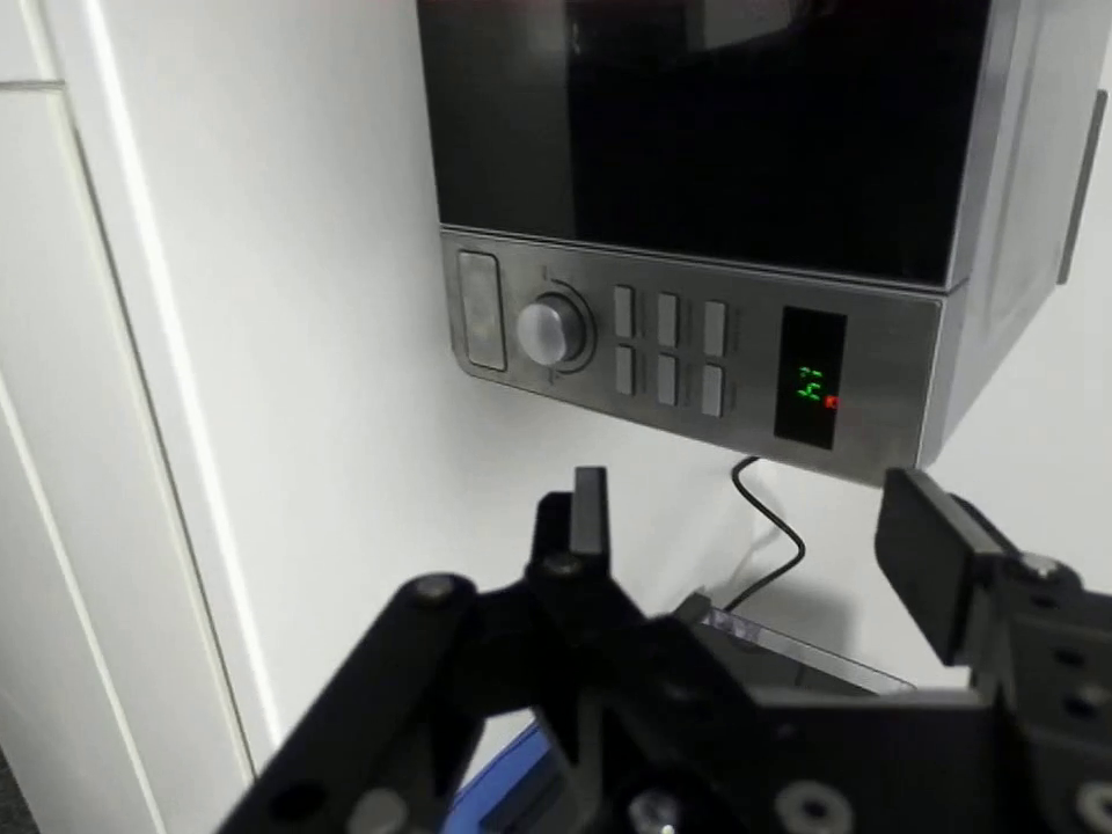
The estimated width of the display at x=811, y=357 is 22 millimeters.
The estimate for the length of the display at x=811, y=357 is 49 millimeters.
